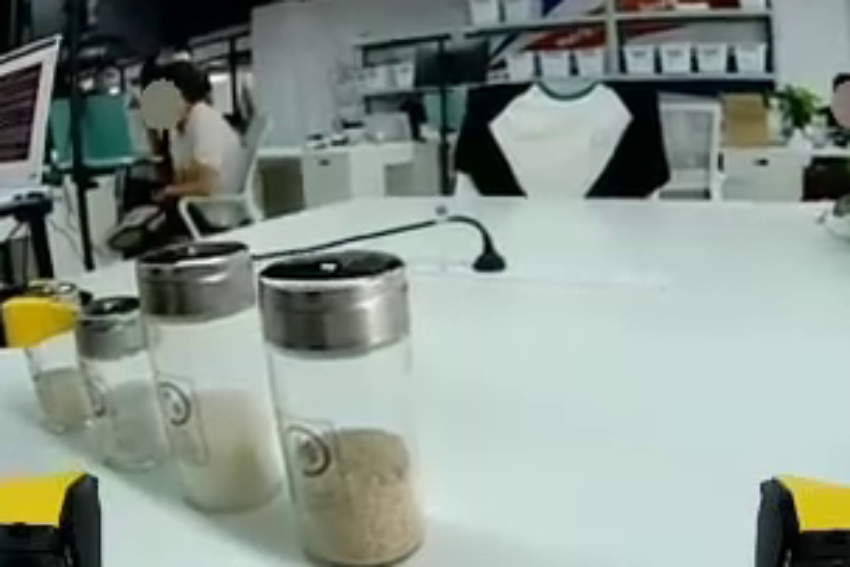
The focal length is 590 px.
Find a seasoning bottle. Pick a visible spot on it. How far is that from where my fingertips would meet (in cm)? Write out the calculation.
Where the fingertips would meet: at (479, 462), depth ~ 12.8 cm
Seasoning bottle: at (332, 310), depth ~ 18.5 cm
Forward = object depth - fingertip depth = 18.5 - 12.8 = 5.7 cm
Right of the fingertips ~ -4.2 cm
Down from the fingertips ~ -2.7 cm
Total distance = sqrt(forward**2 + right**2 + down**2) = sqrt(5.7**2 + (-4.2)**2 + (-2.7)**2) = 7.6 cm
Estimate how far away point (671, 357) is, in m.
0.389
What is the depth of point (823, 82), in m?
4.131
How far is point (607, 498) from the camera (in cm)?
24.3
